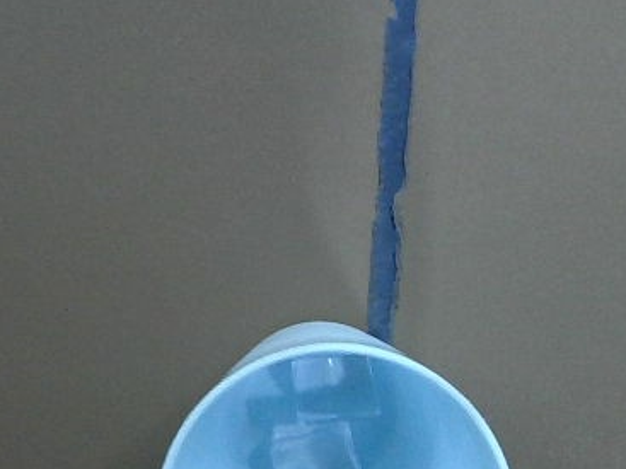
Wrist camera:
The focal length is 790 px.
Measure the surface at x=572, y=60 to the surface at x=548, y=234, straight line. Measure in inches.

About 2.2 inches.

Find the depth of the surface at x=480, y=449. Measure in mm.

About 182 millimetres.

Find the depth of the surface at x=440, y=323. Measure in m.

About 0.254 metres.

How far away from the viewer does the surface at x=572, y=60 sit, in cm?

About 24.9 centimetres.

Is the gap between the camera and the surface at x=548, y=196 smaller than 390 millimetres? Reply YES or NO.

YES.

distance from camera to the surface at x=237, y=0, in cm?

About 24.3 centimetres.

